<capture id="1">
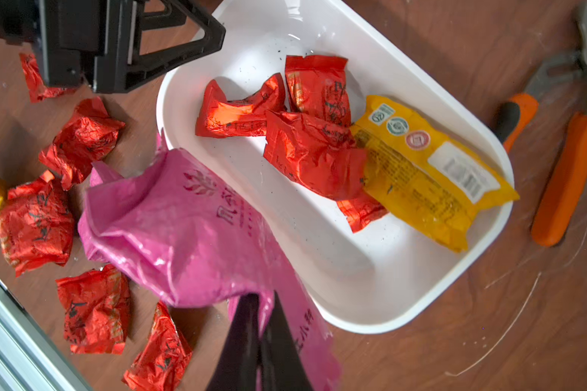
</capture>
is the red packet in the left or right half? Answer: left
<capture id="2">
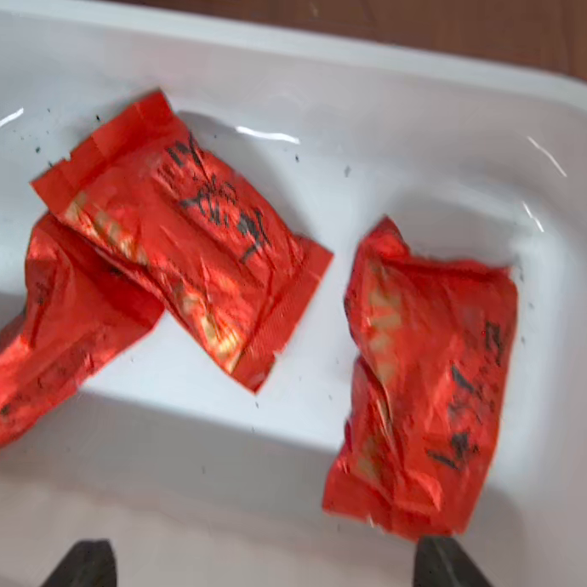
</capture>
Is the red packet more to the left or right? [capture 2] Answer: right
